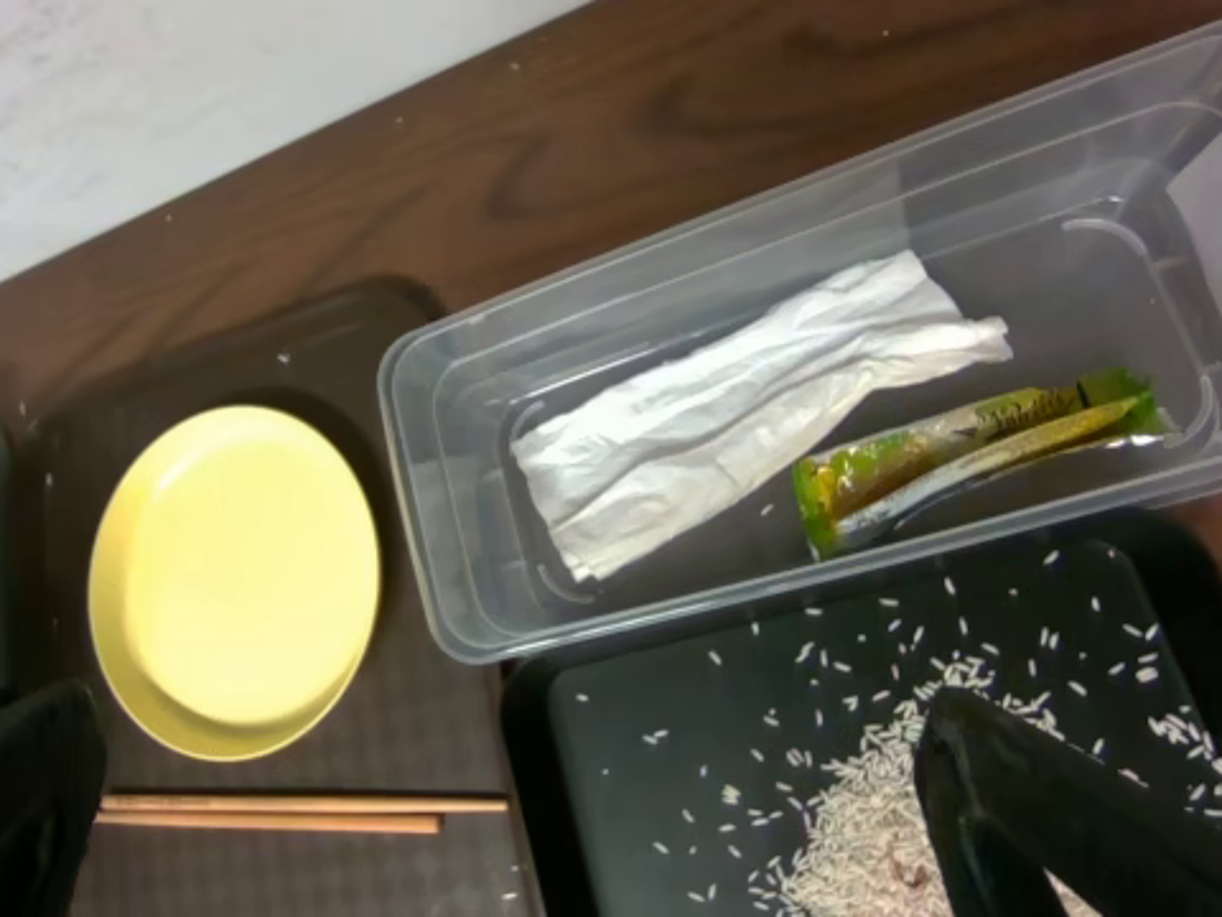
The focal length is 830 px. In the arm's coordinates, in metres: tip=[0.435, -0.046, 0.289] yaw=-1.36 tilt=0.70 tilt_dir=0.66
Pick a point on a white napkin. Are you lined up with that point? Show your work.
White napkin: at (640, 462)
Where the gripper would land, going straight down: (731, 653)
Gap right in the image ≈ -0.035 m
Gap up in the image ≈ 0.084 m
Image right, in the arm's axes = (cos(yaw), sin(yaw)) = (cos(-1.36), sin(-1.36)) = (0.209, -0.978)
Image up, in the arm's axes = (-sin(yaw), cos(yaw)) = (0.978, 0.209)
Move = gap right × image right + gap up × image up = -0.035 × (0.209, -0.978) + 0.084 × (0.978, 0.209) = (0.075, 0.052) m
New position = tip + move = (0.435, -0.046) + (0.075, 0.052) = (0.510, 0.006) m
Length of the move = √(0.075² + 0.052²) = 0.091 m
Lined up (within 0.02 m)? 0.091 ≥ 0.02, so no
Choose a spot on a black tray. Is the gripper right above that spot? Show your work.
Black tray: at (612, 785)
Where the gripper would land, going straight down: (731, 653)
Gap right in the image ≈ -0.055 m
Gap up in the image ≈ -0.060 m
Image right, in the arm's axes = (cos(yaw), sin(yaw)) = (cos(-1.36), sin(-1.36)) = (0.209, -0.978)
Image up, in the arm's axes = (-sin(yaw), cos(yaw)) = (0.978, 0.209)
Move = gap right × image right + gap up × image up = -0.055 × (0.209, -0.978) + (-0.060) × (0.978, 0.209) = (-0.070, 0.041) m
New position = tip + move = (0.435, -0.046) + (-0.070, 0.041) = (0.365, -0.005) m
Length of the move = √((-0.070)² + 0.041²) = 0.081 m
Lined up (within 0.02 m)? 0.081 ≥ 0.02, so no
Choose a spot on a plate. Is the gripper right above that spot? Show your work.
Plate: at (232, 571)
Where the gripper would land, going straight down: (731, 653)
Gap right in the image ≈ -0.266 m
Gap up in the image ≈ 0.038 m
Image right, in the arm's axes = (cos(yaw), sin(yaw)) = (cos(-1.36), sin(-1.36)) = (0.209, -0.978)
Image up, in the arm's axes = (-sin(yaw), cos(yaw)) = (0.978, 0.209)
Move = gap right × image right + gap up × image up = -0.266 × (0.209, -0.978) + 0.038 × (0.978, 0.209) = (-0.018, 0.268) m
New position = tip + move = (0.435, -0.046) + (-0.018, 0.268) = (0.417, 0.222) m
Length of the move = √((-0.018)² + 0.268²) = 0.269 m
Lined up (within 0.02 m)? 0.269 ≥ 0.02, so no
